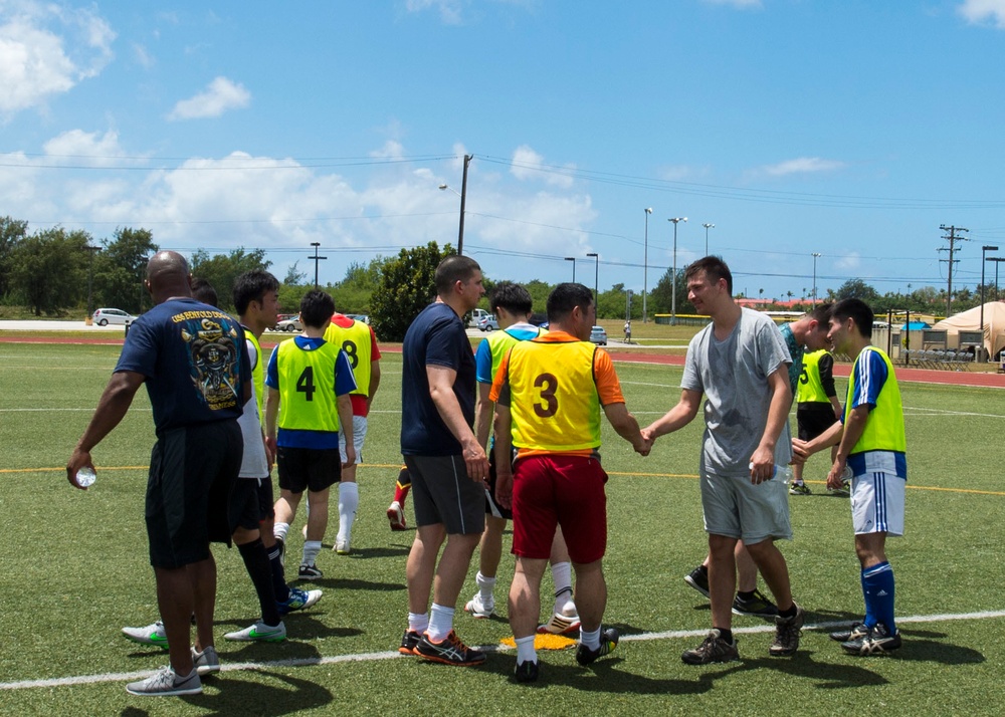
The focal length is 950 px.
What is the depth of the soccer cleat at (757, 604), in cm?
614.5
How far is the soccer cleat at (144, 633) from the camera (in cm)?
524.6
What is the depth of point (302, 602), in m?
6.039
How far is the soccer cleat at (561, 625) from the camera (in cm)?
566.8
